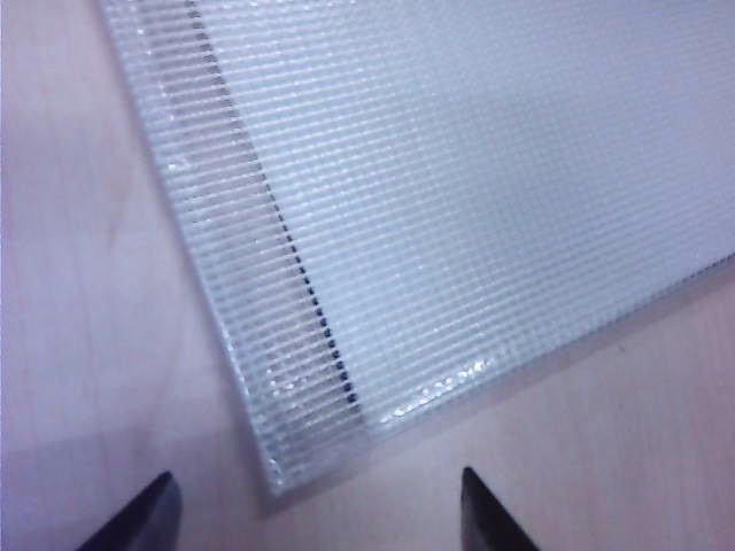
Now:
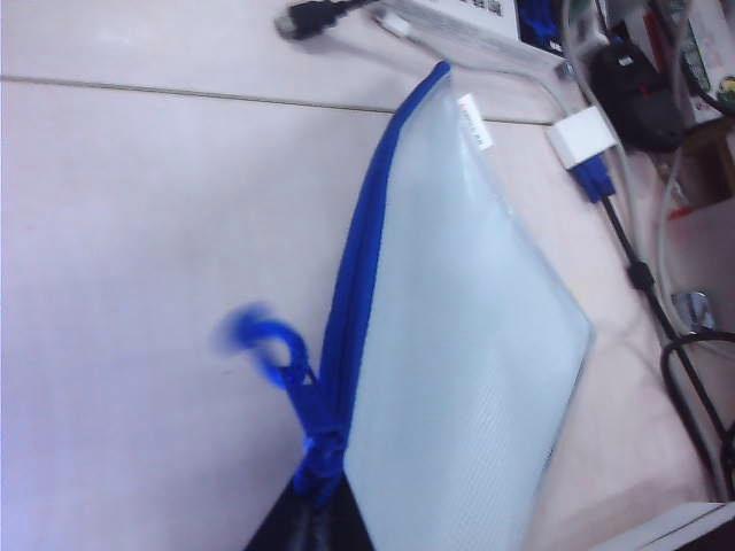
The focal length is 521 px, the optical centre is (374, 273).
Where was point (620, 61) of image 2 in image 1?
out of view
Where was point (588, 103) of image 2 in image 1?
out of view
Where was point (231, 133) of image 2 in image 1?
out of view
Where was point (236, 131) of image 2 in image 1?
out of view
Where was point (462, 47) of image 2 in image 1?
out of view
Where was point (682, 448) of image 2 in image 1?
out of view
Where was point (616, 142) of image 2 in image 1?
out of view
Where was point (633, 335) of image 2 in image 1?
out of view
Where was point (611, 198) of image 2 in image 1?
out of view
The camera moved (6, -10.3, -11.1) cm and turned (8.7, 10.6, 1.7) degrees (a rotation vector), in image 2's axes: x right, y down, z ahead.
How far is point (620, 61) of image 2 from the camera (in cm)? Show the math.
In image 1: out of view, so can't triangulate
Depth by eye ≈ 46.7 cm
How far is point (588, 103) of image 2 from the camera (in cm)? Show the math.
In image 1: out of view, so can't triangulate
Depth by eye ≈ 47.9 cm
